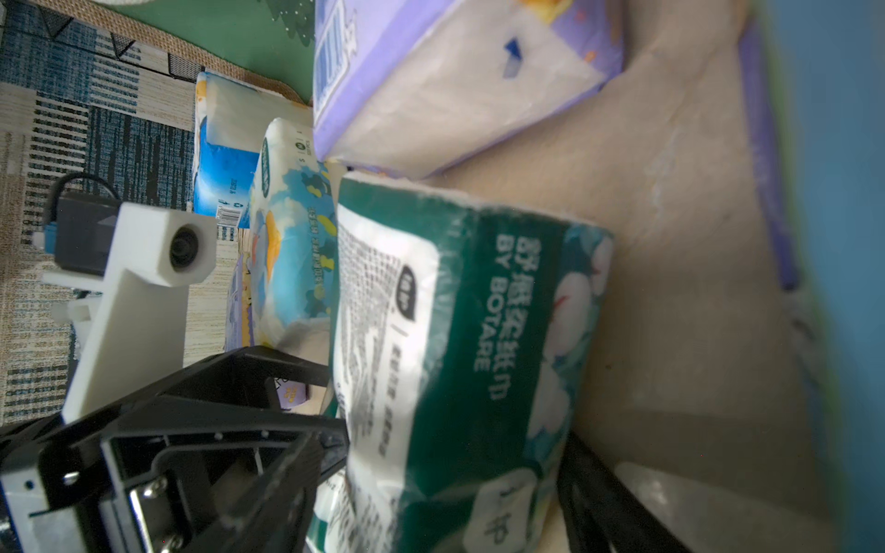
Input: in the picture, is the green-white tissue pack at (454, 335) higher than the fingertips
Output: Yes.
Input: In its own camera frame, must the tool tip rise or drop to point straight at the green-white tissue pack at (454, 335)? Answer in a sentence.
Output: In image space, the end effector points at the green-white tissue pack at (454, 335) after moving up.
